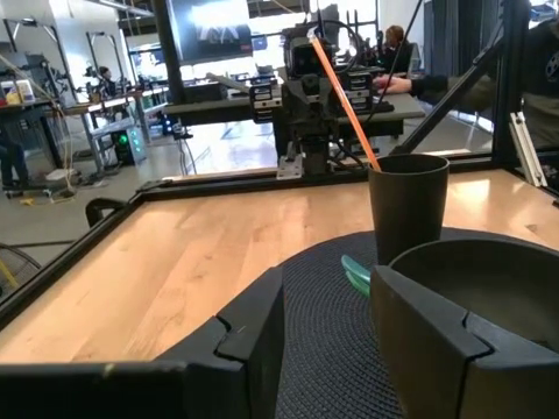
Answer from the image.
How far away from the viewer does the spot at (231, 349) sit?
6.2 centimeters
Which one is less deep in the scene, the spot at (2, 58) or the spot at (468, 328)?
The spot at (468, 328)
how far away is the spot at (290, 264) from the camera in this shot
47.2 centimeters
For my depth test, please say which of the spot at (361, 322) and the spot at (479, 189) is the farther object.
The spot at (479, 189)
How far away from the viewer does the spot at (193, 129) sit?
126.1 centimeters
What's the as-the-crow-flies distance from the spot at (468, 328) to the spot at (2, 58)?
523.2 centimeters
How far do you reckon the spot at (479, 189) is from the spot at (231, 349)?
67.9 centimeters
